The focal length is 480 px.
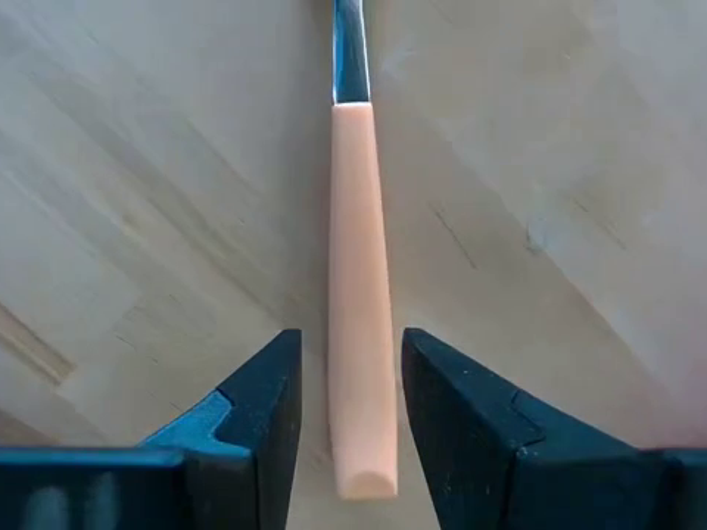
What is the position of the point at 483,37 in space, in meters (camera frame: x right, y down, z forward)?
(0.033, -0.059, 0.126)

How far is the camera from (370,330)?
13.0 centimetres

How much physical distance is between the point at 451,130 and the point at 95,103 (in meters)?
0.096

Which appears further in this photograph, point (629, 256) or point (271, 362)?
point (629, 256)

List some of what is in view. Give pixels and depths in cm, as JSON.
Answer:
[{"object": "fork", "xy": [358, 280], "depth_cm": 12.7}]

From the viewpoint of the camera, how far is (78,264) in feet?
0.432

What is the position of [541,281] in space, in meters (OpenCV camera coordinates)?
(0.054, 0.005, 0.142)

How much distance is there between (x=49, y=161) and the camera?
0.409ft

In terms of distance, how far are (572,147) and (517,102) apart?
0.78 inches

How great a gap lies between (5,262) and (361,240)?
0.339 feet

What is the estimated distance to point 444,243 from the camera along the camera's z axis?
13.8 centimetres

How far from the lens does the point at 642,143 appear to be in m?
0.135

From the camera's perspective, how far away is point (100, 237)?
5.14 inches

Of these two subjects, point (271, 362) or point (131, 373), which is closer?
point (271, 362)

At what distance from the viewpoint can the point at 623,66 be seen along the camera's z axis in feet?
0.426

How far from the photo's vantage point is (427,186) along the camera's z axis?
0.134 m

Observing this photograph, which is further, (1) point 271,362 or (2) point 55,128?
(2) point 55,128

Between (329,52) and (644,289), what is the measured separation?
112 mm
